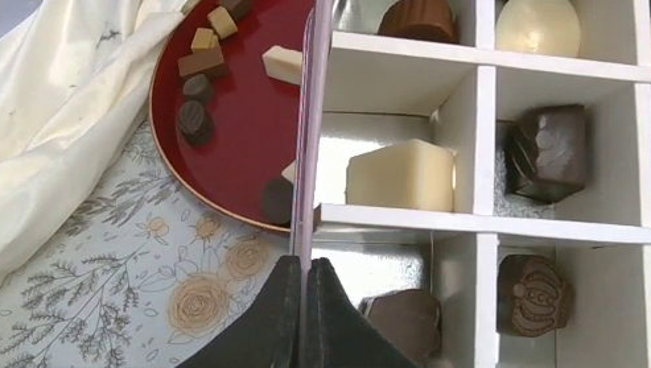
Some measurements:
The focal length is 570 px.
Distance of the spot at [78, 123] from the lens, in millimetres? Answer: Estimated at 401mm.
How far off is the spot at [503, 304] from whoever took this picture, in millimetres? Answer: I'd say 175mm.
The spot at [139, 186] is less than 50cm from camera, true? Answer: Yes
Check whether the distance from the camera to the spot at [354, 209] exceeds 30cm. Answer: No
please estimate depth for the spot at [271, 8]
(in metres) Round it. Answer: The depth is 0.49m.
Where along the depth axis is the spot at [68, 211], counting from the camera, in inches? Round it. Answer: Close to 15in.
